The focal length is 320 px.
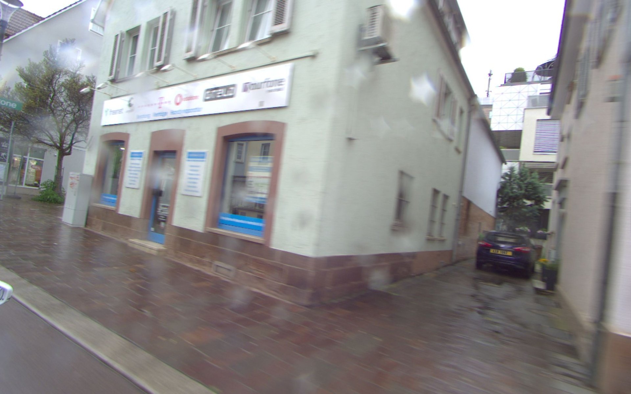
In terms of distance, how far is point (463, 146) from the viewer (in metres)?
12.0

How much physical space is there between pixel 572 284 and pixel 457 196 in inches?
230

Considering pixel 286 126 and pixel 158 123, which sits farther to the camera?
pixel 158 123

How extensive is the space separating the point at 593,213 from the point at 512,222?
1730 centimetres

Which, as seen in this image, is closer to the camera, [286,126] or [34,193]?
[286,126]

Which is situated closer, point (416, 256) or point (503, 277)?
point (416, 256)

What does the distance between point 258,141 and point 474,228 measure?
1276cm

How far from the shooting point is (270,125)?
18.1 ft

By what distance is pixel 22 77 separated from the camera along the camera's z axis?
14495 mm

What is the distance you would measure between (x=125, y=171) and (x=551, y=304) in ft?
35.7

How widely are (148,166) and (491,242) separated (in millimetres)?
11295

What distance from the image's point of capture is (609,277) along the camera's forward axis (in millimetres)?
3364

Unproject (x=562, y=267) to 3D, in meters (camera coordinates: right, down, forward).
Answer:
(6.17, 1.49, 8.15)

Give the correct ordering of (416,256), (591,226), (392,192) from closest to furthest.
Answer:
1. (591,226)
2. (392,192)
3. (416,256)

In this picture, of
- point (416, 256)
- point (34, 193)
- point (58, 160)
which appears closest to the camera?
point (416, 256)

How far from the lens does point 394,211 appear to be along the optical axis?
707cm

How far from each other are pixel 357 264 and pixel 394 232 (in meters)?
1.70

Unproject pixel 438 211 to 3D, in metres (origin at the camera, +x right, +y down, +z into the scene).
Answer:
(3.77, 0.17, 10.05)

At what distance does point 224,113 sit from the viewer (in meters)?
6.24

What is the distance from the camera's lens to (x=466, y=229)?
14299 millimetres

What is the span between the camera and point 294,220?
5.04 m

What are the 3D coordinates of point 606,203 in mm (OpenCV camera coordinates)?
(3760, -30, 4213)

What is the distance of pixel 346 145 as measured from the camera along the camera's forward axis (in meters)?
5.22
